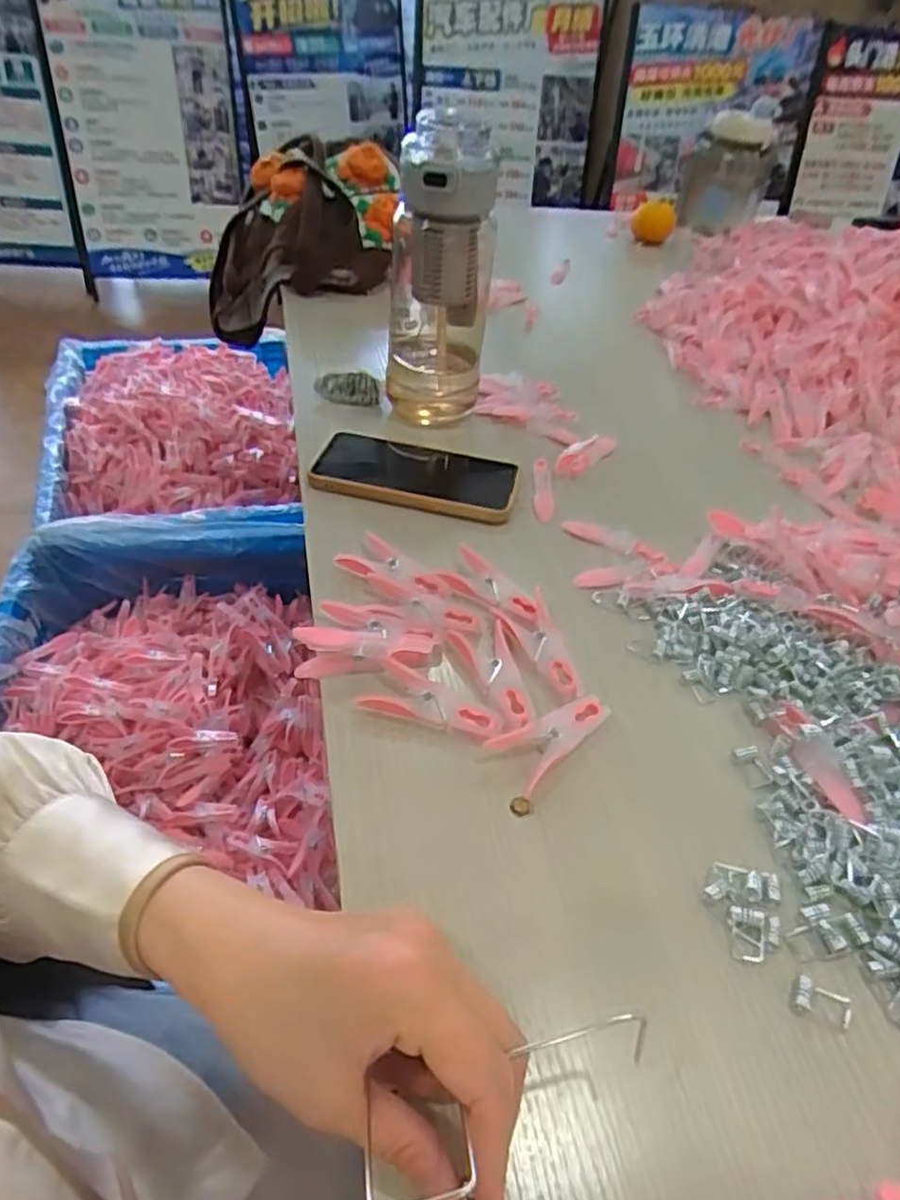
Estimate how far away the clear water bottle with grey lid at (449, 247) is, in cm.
53.8
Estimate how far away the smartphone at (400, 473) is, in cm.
53.4
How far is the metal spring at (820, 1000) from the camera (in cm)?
29.0
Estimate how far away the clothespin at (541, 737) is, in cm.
37.0
